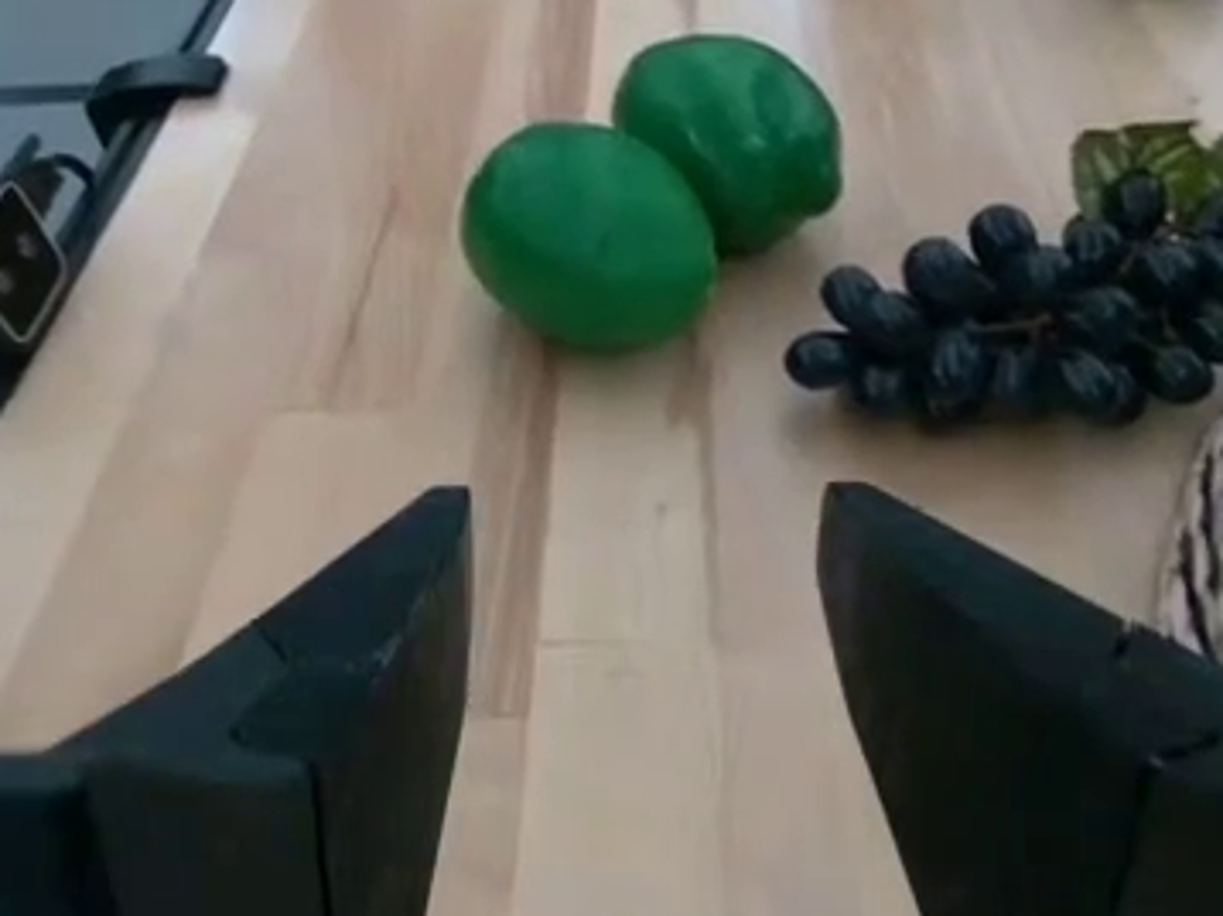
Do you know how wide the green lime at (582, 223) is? 7.9 cm or so.
